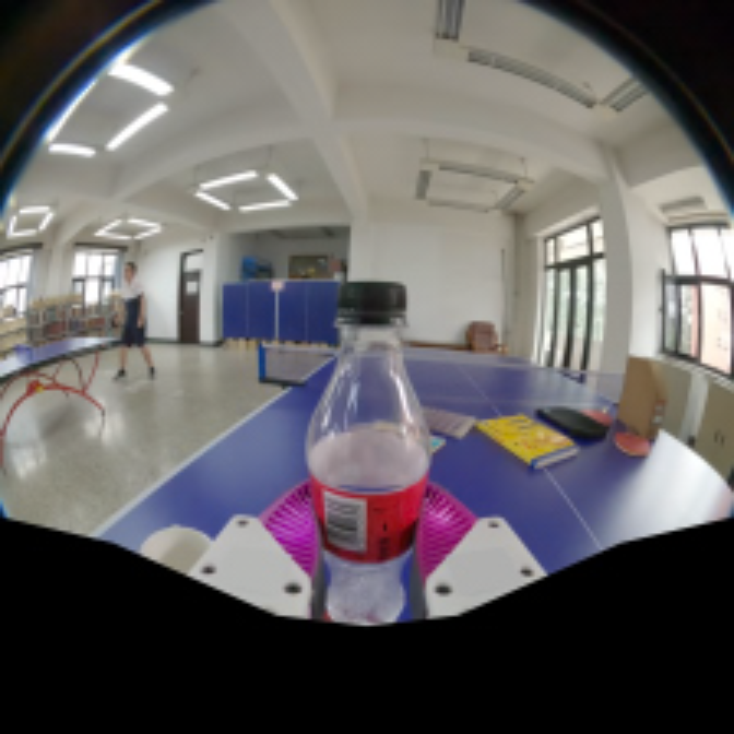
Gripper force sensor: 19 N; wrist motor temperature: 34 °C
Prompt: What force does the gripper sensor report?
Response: The gripper sensor reports a force of 19 N.

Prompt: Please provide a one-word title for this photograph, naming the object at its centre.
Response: Bottle

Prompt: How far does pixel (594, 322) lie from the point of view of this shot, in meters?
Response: 3.44

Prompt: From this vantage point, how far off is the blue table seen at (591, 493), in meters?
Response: 0.40

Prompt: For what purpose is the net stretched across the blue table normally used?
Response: Dividing the table during table tennis

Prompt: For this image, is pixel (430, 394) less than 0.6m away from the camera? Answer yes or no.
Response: No.

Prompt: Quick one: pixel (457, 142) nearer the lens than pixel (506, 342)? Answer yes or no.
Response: Yes.

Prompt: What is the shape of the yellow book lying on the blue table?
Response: The yellow book is rectangular.

